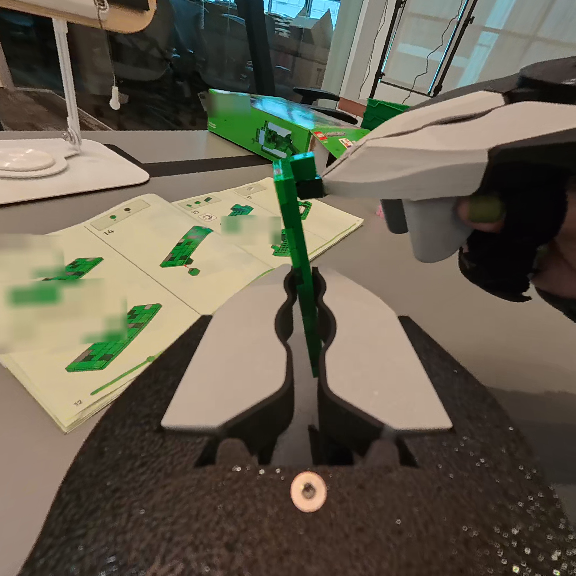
camera range to point (287, 281) ... 0.11 meters
direct distance point (5, 75)–the thin green brick plate near (296, 237) ... 3.99 meters
dist the tabletop near (12, 449) to the small dark brick near (309, 188) ... 0.18 meters
the tabletop near (12, 449) depth value ... 0.15 meters
camera range to the thin green brick plate near (296, 237) ... 0.10 meters
distance camera to the small dark brick near (309, 188) ... 0.11 meters
point (423, 383)/point (404, 22) farther from lens ... point (404, 22)
